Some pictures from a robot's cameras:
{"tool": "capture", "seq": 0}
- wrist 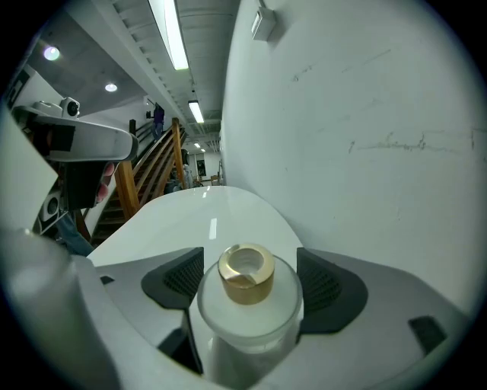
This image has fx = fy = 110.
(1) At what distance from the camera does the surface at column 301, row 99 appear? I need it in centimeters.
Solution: approximately 17.2 centimeters
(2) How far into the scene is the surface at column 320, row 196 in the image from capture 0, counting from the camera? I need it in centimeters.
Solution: approximately 17.7 centimeters
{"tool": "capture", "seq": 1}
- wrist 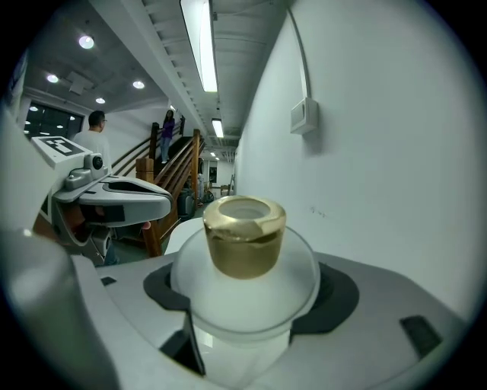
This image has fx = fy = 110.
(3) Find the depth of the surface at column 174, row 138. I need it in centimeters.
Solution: approximately 394.5 centimeters
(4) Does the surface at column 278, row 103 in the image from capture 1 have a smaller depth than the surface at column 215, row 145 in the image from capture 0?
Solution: yes
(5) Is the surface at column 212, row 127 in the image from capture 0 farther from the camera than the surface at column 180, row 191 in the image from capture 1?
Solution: yes
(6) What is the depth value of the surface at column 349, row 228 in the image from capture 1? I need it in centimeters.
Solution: approximately 17.5 centimeters
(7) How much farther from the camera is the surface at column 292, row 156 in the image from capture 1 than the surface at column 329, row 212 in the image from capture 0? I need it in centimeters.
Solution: 24.9 centimeters
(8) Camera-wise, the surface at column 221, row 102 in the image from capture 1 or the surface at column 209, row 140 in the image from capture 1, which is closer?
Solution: the surface at column 221, row 102 in the image from capture 1
